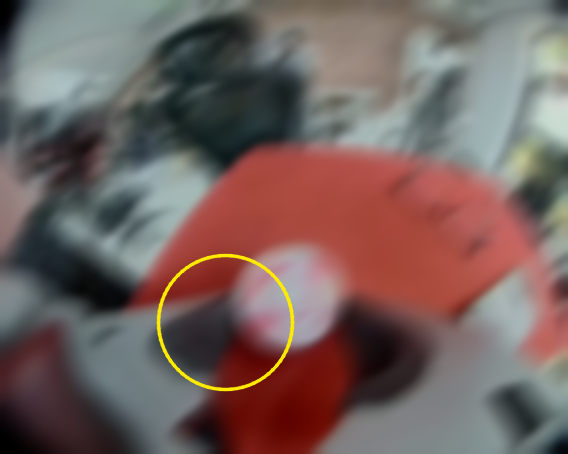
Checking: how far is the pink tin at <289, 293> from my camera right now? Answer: 0.087 metres
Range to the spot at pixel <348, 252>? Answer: 0.129 metres
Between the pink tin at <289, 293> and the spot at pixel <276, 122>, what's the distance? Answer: 0.529 metres
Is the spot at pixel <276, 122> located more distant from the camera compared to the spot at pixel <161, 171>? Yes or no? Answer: no
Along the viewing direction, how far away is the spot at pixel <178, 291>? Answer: 0.123 metres
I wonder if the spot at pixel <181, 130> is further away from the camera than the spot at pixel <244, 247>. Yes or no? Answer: yes
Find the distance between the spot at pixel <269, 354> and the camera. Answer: 0.089 metres
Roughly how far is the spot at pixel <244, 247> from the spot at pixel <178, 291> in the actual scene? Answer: 0.077 metres
